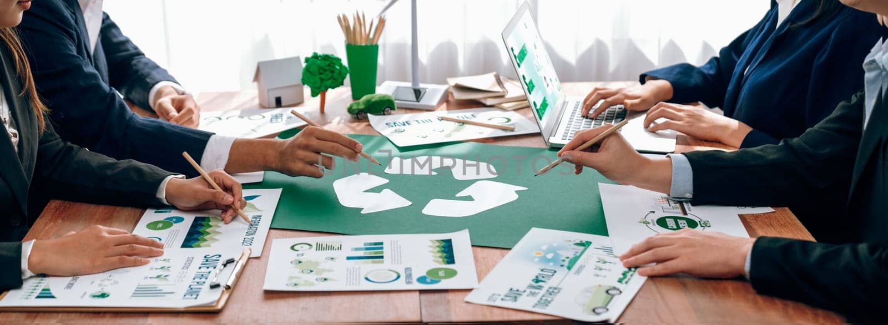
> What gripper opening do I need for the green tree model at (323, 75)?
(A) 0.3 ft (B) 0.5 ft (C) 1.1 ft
A
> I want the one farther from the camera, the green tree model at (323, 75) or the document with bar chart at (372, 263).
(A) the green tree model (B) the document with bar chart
A
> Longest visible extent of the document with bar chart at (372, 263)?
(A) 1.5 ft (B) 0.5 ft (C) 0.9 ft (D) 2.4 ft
C
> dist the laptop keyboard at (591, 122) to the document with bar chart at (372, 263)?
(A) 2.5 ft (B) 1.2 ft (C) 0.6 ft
A
